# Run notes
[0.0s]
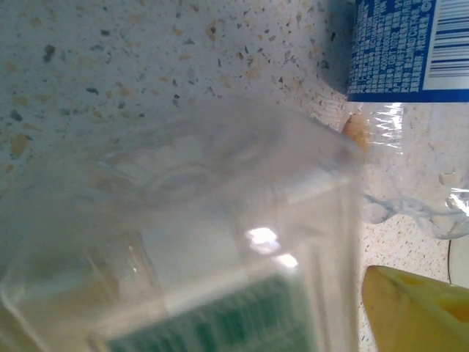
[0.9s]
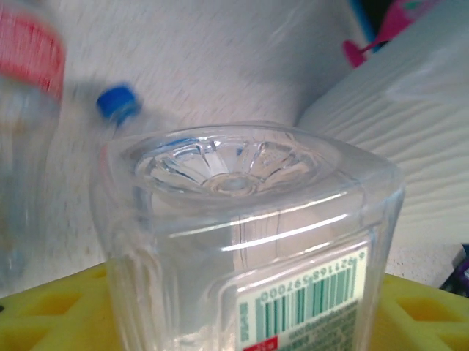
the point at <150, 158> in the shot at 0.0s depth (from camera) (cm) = 9.0
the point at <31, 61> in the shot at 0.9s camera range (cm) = 17.1
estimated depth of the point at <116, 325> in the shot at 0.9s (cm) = 7.7
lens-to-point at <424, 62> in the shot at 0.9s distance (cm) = 22.7
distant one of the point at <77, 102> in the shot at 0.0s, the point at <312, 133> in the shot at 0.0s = point at <312, 133> in the shot at 0.0s
